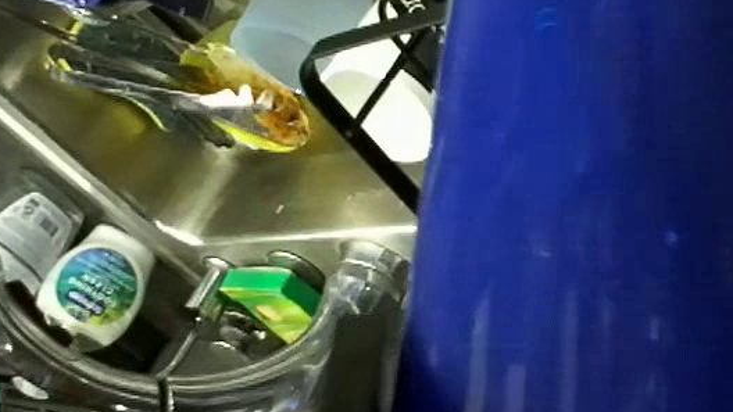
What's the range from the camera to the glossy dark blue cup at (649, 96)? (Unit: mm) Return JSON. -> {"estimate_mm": 130}
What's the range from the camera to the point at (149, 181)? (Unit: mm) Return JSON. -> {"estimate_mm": 893}
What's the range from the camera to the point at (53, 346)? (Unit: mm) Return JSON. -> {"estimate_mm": 618}
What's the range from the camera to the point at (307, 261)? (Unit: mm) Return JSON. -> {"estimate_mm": 831}
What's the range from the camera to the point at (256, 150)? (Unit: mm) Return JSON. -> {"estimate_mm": 909}
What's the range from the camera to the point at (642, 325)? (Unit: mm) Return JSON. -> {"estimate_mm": 118}
